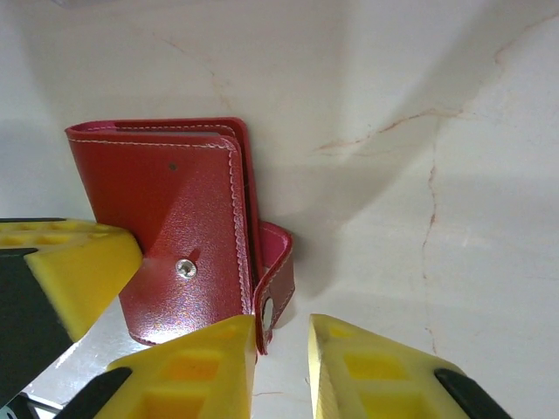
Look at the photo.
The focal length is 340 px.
**Question:** how far is the hand from the red cover at (171, 181) at the finger tips
A rough figure will do. Reply in plain English.
**Answer:** 7 centimetres from the fingertips.

**Question:** What is the forward (approach-axis) distance from the jaw tips to the silver stud at (185, 268)? A rough figure will do. Reply in plain English.
**Answer:** The silver stud at (185, 268) is 4 centimetres ahead.

**Question:** If you want to line up with the silver stud at (185, 268), is it a left or a right move? Reply in plain English.
**Answer:** Confirmed: left.

